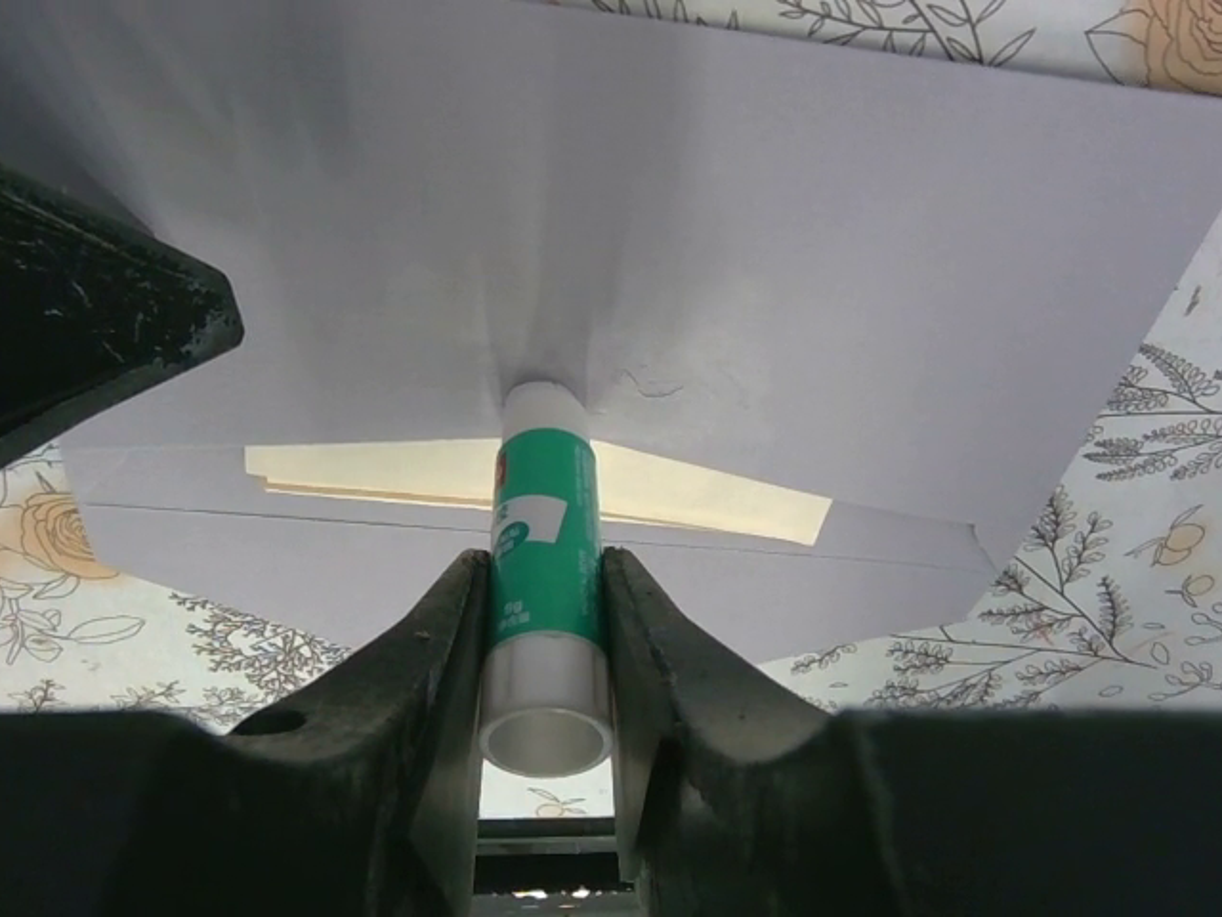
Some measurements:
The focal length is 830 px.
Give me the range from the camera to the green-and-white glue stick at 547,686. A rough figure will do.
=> 4 in.
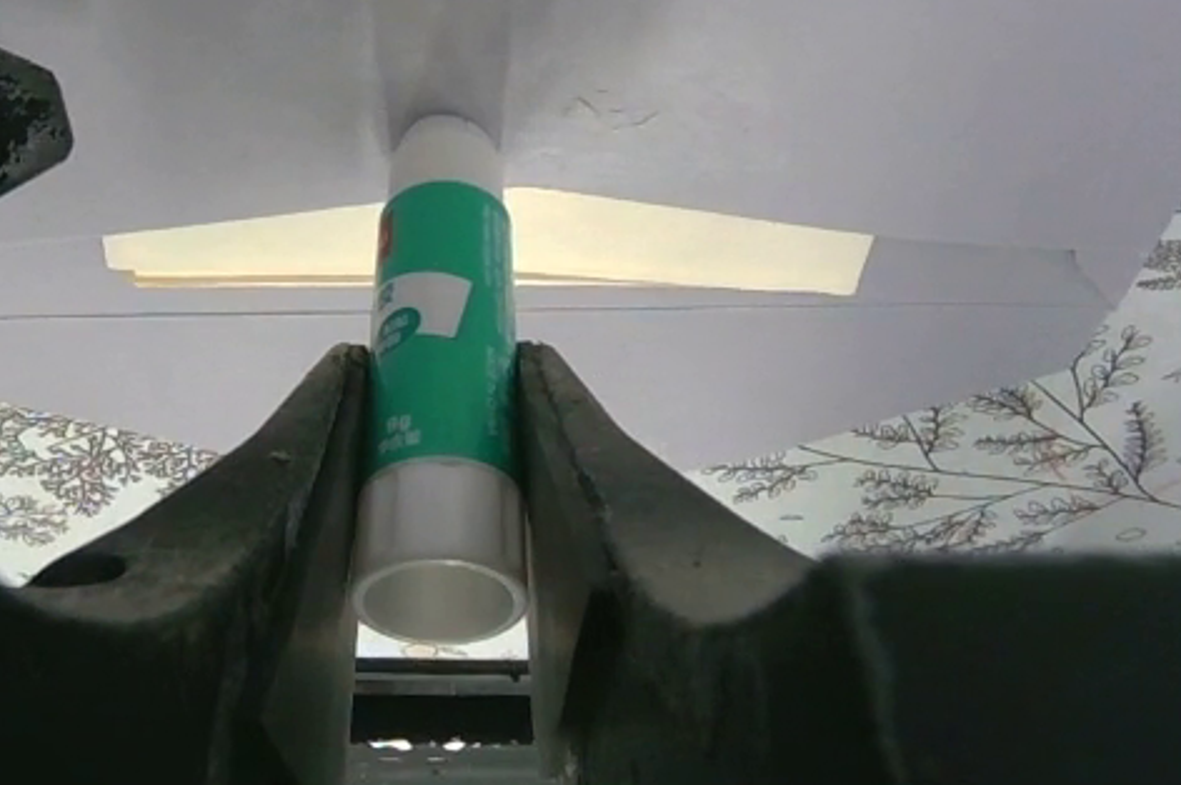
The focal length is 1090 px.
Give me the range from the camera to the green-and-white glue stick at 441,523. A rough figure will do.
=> 4 in.
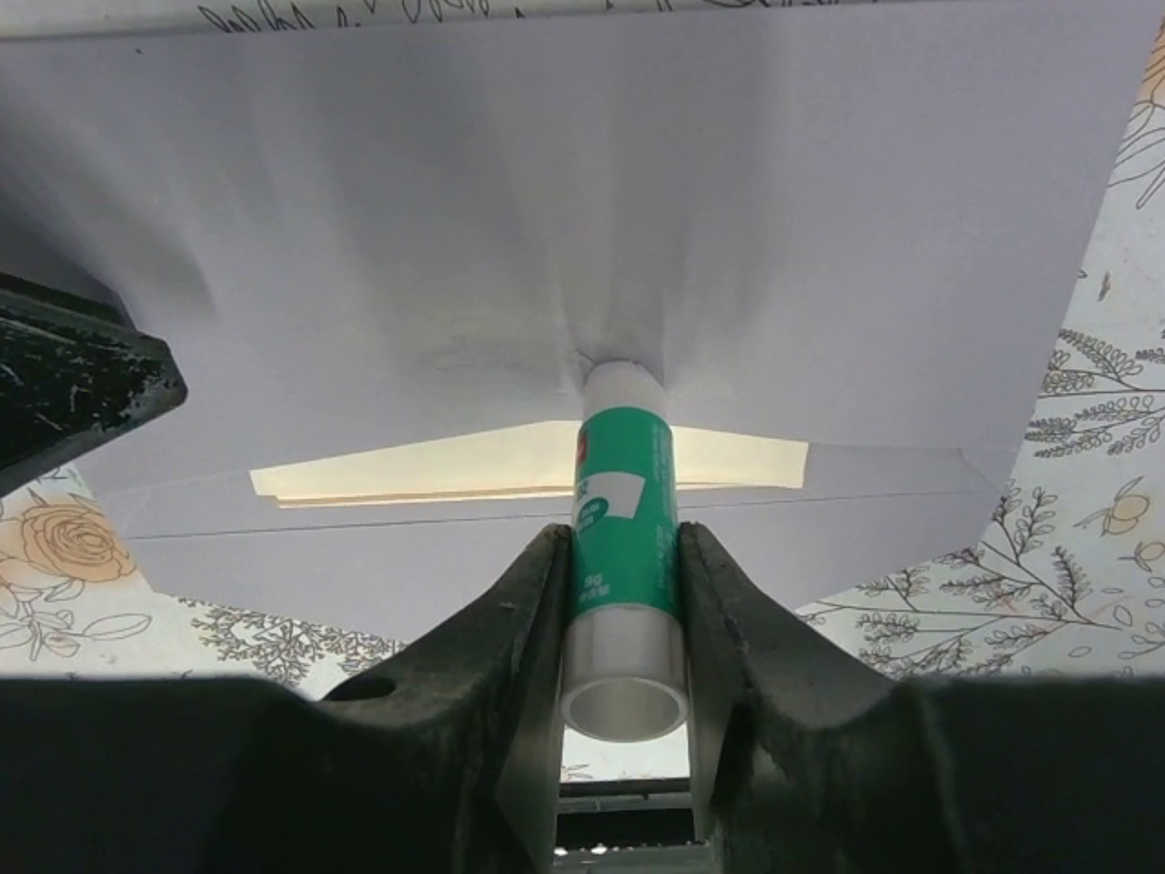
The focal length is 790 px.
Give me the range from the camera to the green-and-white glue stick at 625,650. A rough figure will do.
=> 5 in.
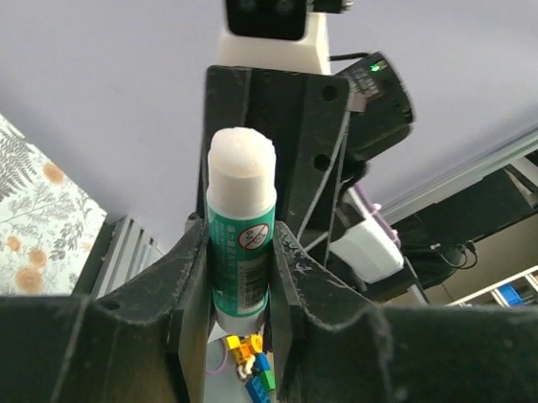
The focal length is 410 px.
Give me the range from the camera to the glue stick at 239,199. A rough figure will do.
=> 4 in.
